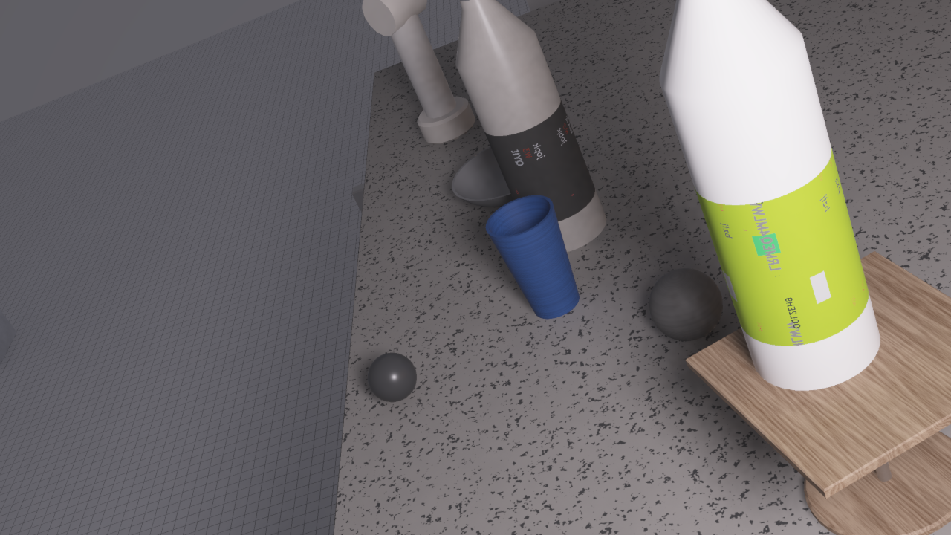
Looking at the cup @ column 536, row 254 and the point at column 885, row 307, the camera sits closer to the point at column 885, row 307.
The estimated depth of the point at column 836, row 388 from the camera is 79.2 centimeters.
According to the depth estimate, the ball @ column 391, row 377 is 115.9 centimeters from the camera.
